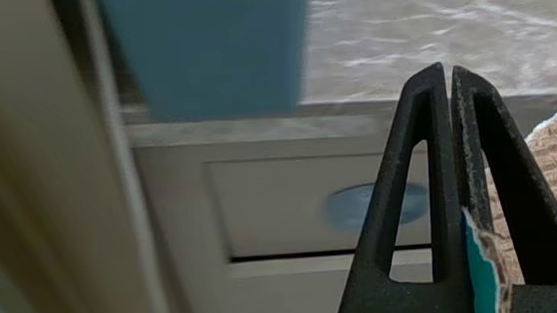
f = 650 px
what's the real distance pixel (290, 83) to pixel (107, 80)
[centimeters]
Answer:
A string stretched from pixel (290, 83) to pixel (107, 80) would measure 10.3 cm.
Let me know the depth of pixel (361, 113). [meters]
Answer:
Looking through the camera, pixel (361, 113) is about 0.429 m away.
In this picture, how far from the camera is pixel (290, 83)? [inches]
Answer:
From where the picture was taken, pixel (290, 83) is about 15.4 in away.
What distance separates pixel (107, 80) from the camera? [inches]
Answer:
Pixel (107, 80) lies at roughly 15.3 in from the camera.
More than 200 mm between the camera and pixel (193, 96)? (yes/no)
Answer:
yes
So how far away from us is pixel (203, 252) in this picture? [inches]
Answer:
In this image, the depth of pixel (203, 252) is roughly 25.6 in.
